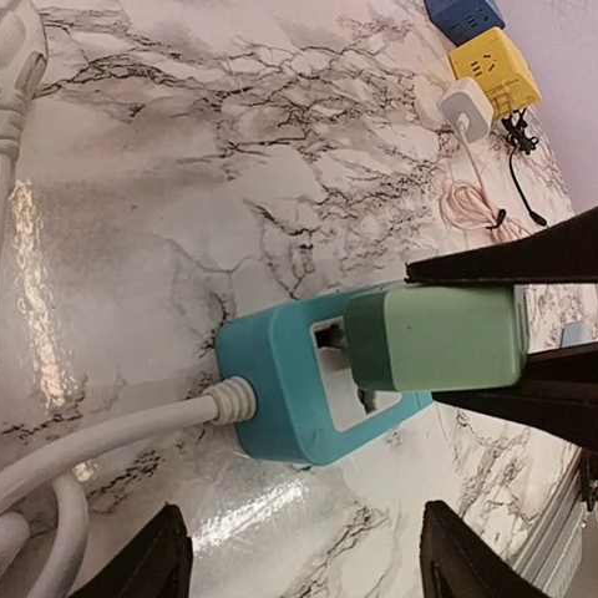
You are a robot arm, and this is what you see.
Suppose a lens blur is added that grows stronger with distance from the camera. Which of the yellow cube @ 490,59 or the green plug would be more blurred?
the yellow cube
Turn this picture through a full turn: is the blue cube @ 462,19 then on the right or left of it?
right
A robot reported the blue cube @ 462,19 as the more distant object compared with the green plug. Was that report accurate?
yes
If the camera turned away from the blue cube @ 462,19 by mistake, from which edge of the view would the blue cube @ 462,19 leave, left or right?
right
